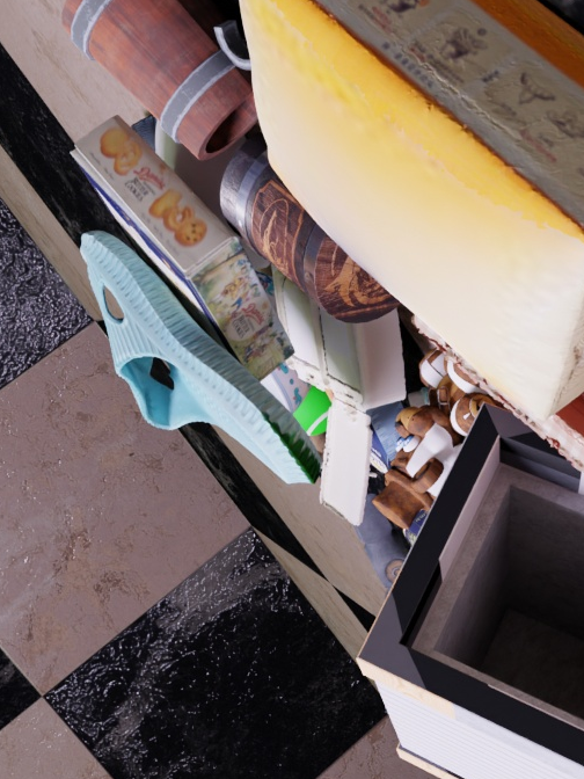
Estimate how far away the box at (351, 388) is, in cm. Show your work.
Opposite edges: (297, 287), (350, 523)
Real size ≈ 17.2 cm
Size in the image = √((350 - 297)² + (523 - 287)²) = 242 px
Focal length ≈ 1060 px
Depth = focal length × real size / size in the image = 1060 × 17.2 / 242 = 75.3 cm
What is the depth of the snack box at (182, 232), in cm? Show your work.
Opposite edges: (92, 130), (288, 357)
Real size ≈ 20.1 cm
Size in the image = √((288 - 92)² + (357 - 130)²) = 300 px
Depth = focal length × real size / size in the image = 1060 × 20.1 / 300 = 71.0 cm
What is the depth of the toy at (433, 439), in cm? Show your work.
Opposite edges: (463, 366), (376, 509)
Real size ≈ 10.2 cm
Size in the image = √((463 - 376)² + (509 - 366)²) = 167 px
Depth = focal length × real size / size in the image = 1060 × 10.2 / 167 = 64.7 cm
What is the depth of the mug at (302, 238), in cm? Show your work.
Opposite edges: (230, 159), (368, 321)
Real size ≈ 11.9 cm
Size in the image = √((368 - 230)² + (321 - 159)²) = 213 px
Depth = focal length × real size / size in the image = 1060 × 11.9 / 213 = 59.2 cm
